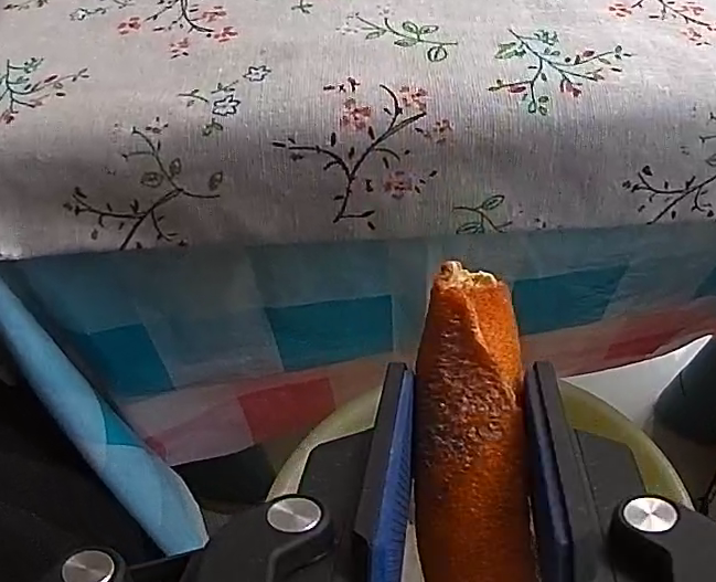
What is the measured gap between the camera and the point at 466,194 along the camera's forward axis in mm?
228

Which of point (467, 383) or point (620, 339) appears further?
point (620, 339)

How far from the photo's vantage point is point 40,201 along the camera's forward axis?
224mm

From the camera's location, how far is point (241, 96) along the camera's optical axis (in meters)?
0.218

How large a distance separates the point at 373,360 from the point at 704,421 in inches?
13.95

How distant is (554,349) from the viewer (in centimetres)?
37.1

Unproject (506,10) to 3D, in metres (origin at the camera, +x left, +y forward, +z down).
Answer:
(-0.057, 0.246, -0.110)

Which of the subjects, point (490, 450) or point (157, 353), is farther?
point (157, 353)

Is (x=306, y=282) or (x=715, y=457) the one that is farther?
(x=715, y=457)

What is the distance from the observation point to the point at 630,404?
23.53 inches

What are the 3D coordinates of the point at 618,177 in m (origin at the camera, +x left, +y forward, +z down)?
(-0.092, 0.226, -0.039)

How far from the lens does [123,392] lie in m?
0.332

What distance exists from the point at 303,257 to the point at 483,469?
169mm

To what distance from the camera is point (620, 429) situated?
32.7cm

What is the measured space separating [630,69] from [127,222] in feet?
0.614

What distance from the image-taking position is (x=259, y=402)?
390 millimetres

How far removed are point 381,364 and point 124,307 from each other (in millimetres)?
134

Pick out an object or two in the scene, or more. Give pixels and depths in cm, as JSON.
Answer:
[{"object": "orange peel", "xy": [474, 490], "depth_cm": 10.6}]
